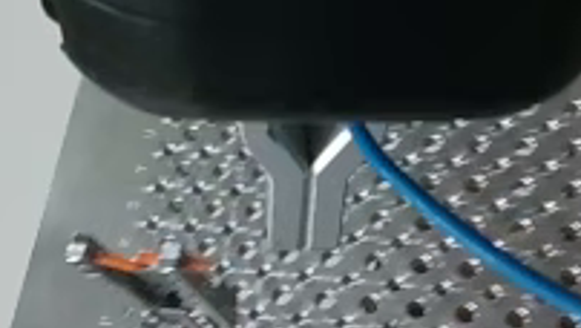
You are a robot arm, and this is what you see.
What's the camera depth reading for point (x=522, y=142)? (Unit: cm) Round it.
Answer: 40
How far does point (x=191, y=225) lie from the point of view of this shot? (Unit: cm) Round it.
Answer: 42
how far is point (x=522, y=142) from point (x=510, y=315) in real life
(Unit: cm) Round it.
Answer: 8
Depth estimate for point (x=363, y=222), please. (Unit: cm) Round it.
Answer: 40
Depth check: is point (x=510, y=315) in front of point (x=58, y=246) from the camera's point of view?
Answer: yes
